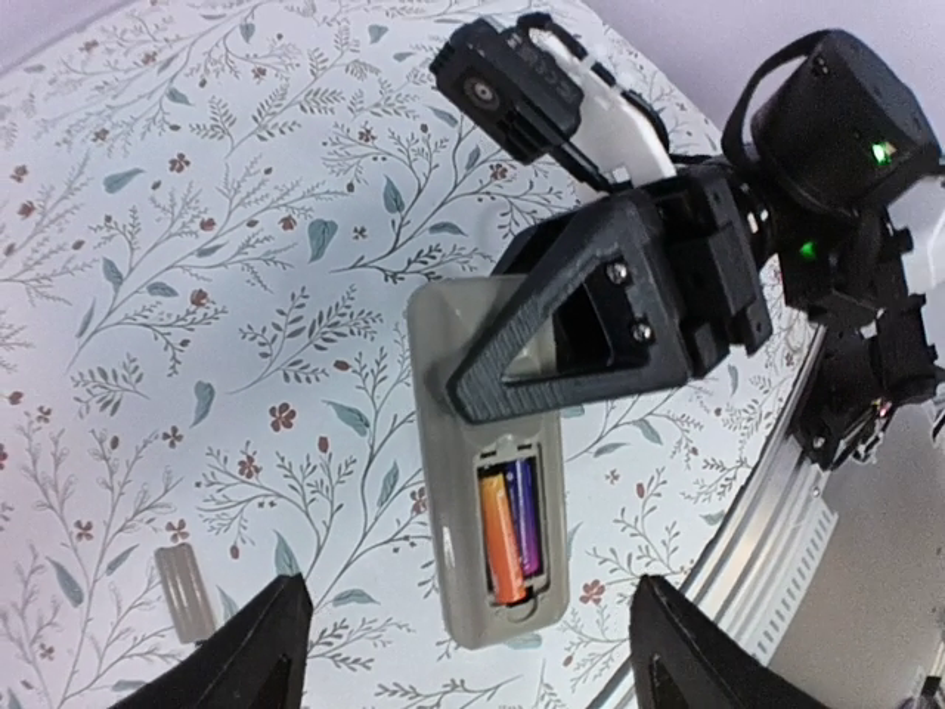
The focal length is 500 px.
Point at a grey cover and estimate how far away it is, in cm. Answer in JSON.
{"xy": [185, 588], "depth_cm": 23.2}
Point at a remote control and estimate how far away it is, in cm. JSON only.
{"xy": [488, 488], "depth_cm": 15.6}
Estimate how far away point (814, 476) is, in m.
0.390
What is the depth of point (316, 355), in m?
0.298
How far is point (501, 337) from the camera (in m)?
0.146
